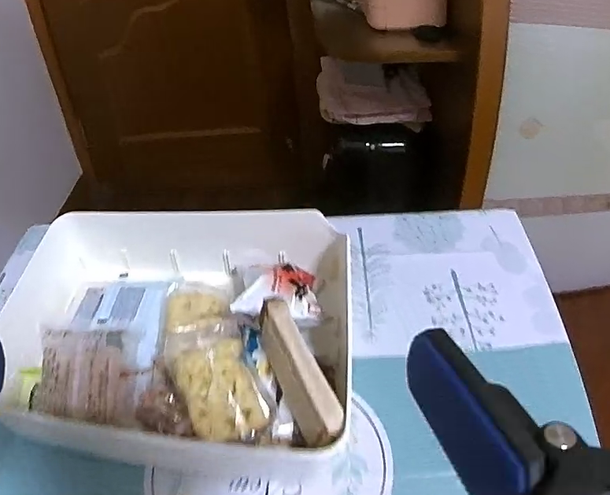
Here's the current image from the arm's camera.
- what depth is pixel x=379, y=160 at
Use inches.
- Pixel x=379, y=160 has a depth from the camera of 48.0 inches.
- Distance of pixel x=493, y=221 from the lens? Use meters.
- The z-distance from the camera to pixel x=493, y=221 is 0.565 meters.
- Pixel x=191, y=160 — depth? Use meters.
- The camera sees pixel x=191, y=160 at a depth of 1.717 meters.
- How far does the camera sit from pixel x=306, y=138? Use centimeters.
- The estimated depth of pixel x=306, y=138 from the camera is 160.4 centimeters.
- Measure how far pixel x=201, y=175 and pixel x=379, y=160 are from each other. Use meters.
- The estimated distance from pixel x=379, y=160 to pixel x=201, y=175 is 0.796 meters.
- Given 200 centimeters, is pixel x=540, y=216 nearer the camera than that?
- yes
